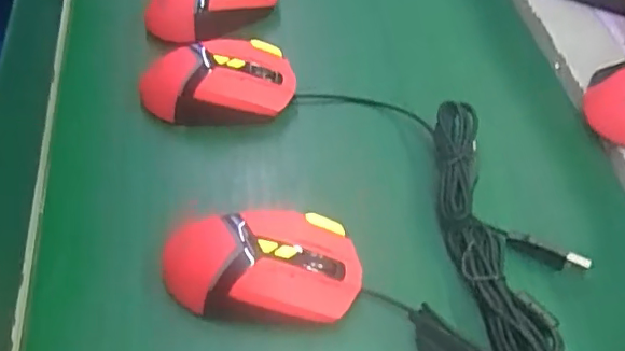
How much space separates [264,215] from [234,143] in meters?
0.111

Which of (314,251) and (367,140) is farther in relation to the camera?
(367,140)

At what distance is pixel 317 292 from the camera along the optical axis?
14.33 inches

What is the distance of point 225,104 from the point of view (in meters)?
0.462

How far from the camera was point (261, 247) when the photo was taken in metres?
0.363

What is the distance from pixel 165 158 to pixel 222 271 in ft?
0.448

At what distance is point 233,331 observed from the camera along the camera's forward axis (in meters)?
0.372

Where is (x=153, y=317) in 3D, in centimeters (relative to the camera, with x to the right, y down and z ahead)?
(-10.0, 8.9, 37.6)

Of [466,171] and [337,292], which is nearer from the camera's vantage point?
[337,292]

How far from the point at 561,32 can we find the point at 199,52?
0.335 metres

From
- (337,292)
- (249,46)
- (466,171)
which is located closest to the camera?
(337,292)

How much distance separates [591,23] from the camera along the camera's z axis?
0.571 meters

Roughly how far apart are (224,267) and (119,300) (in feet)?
0.258

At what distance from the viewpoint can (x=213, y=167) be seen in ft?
1.503

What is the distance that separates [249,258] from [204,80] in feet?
0.534

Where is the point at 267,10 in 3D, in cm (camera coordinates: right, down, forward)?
(-4.2, -15.0, 54.7)

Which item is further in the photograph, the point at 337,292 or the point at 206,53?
the point at 206,53

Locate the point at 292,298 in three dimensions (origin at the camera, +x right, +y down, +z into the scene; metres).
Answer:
(-0.013, 0.071, 0.359)

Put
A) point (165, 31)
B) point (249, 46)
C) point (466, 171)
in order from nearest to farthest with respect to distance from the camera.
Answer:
point (466, 171), point (249, 46), point (165, 31)

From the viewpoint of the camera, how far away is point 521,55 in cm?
60.2

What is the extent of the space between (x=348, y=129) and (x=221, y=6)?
0.543 ft

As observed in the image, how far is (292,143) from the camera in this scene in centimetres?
47.3

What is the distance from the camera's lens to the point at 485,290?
37.9 cm
